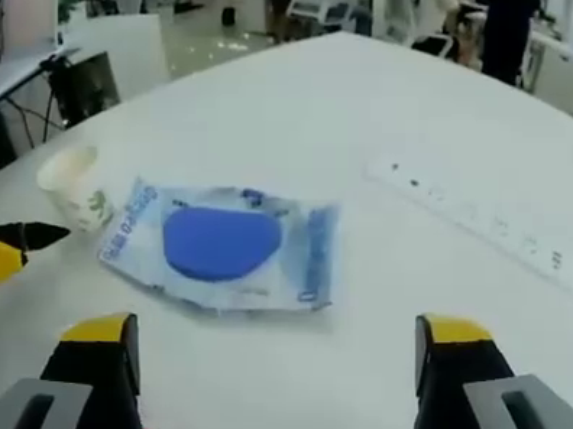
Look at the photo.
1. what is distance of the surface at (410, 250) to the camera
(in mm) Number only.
264
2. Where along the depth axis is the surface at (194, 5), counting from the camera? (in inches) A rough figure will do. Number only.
165
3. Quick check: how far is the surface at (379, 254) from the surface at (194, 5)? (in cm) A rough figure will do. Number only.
557
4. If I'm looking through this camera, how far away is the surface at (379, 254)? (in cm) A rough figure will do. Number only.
26
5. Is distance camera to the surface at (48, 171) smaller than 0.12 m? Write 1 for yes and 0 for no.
0
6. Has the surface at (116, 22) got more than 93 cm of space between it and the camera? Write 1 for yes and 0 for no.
1
